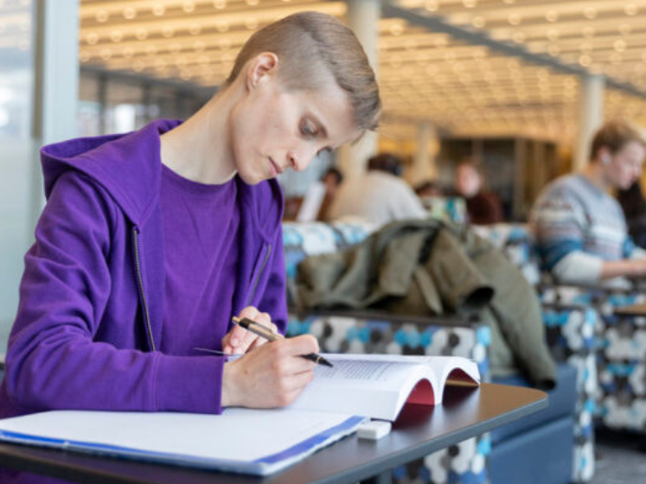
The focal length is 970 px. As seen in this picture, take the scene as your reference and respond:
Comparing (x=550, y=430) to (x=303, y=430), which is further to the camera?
(x=550, y=430)

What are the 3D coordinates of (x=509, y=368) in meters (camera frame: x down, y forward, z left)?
(0.42, 3.20, -0.61)

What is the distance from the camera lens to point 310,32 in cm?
144

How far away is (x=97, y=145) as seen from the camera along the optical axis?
1568mm

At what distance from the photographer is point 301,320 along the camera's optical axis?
300cm

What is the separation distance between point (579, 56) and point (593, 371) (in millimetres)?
12513

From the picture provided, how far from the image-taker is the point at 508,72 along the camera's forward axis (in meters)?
17.8

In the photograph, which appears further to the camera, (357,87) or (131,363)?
(357,87)

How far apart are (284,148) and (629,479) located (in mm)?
2935

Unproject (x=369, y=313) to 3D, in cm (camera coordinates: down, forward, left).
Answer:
(22, 295, -14)

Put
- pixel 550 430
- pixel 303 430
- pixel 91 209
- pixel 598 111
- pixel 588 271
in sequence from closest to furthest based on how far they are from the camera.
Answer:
pixel 303 430, pixel 91 209, pixel 550 430, pixel 588 271, pixel 598 111

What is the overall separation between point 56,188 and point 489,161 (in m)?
26.8

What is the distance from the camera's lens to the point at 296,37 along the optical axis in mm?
1435

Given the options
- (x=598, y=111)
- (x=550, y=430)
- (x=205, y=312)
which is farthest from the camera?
(x=598, y=111)

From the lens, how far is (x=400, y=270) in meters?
3.13

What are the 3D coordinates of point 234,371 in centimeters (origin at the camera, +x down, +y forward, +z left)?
(16, 119, 11)

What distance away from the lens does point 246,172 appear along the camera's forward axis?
149cm

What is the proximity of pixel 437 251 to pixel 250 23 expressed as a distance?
10.7 m

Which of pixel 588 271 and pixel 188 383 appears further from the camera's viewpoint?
pixel 588 271

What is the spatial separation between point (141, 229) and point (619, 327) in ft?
10.9

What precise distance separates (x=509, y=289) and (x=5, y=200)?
1.62 m

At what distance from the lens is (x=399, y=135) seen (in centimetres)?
2952

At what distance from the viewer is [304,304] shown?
3087 mm
